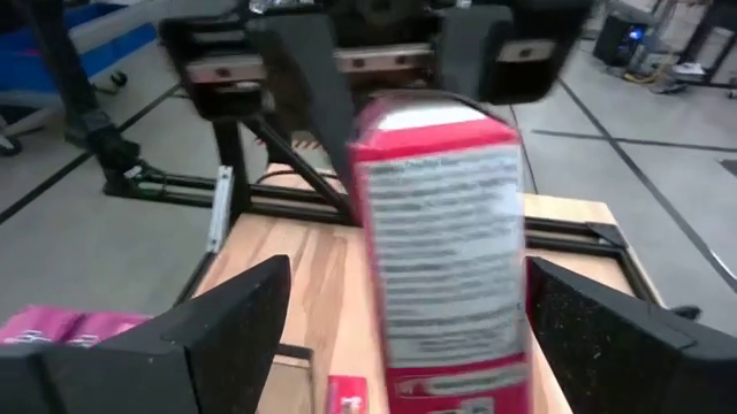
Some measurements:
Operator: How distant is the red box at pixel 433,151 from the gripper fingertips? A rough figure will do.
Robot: About 4 cm from the red box at pixel 433,151.
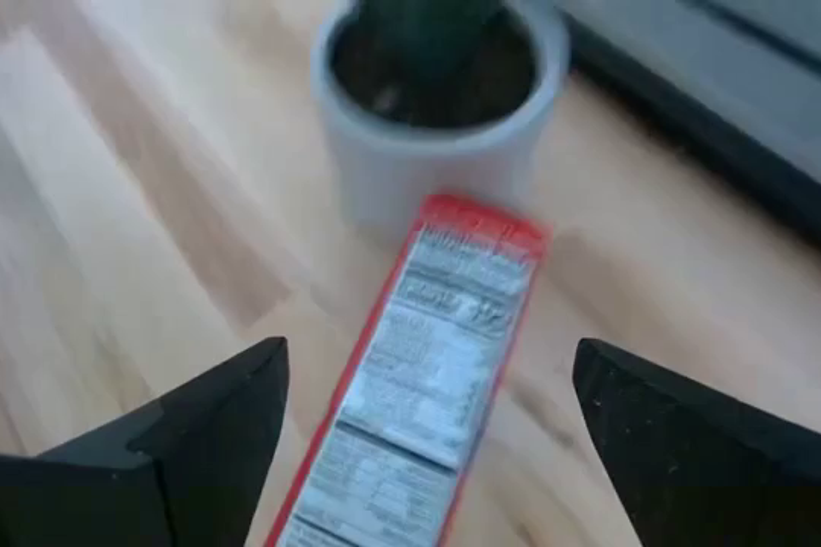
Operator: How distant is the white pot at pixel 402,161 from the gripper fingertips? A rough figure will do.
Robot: About 10 cm from the white pot.
